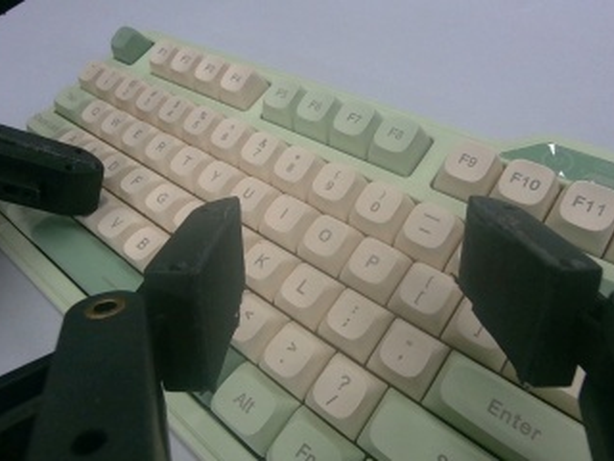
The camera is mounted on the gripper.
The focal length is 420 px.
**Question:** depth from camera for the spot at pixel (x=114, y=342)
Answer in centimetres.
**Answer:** Somewhere near 6.1 cm.

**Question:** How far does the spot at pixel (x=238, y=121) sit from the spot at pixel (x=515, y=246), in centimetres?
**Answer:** They're about 13.2 cm apart.

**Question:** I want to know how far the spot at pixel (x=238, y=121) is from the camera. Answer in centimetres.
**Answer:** 17.9 cm.

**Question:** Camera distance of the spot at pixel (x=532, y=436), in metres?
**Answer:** 0.098 m or so.

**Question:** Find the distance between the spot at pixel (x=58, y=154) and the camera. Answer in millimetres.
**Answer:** Around 165 mm.

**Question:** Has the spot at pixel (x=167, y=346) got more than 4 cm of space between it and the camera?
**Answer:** Yes

